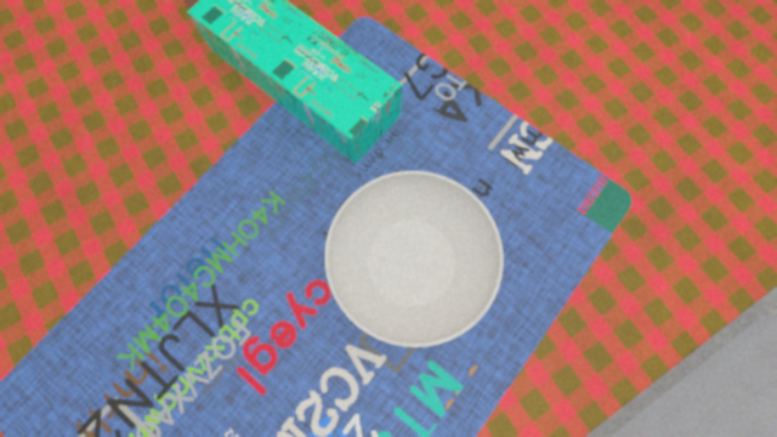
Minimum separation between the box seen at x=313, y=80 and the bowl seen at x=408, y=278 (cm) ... 3.2
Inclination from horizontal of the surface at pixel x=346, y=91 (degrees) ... 0
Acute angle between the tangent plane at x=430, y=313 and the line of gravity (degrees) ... 48
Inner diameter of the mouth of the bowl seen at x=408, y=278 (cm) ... 10.6
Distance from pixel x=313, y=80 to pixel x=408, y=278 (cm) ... 15.0
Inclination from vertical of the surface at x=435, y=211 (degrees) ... 47
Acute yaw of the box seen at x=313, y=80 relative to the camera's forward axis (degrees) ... 50
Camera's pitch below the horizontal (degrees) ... 74
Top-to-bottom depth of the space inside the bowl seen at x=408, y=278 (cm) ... 3.2
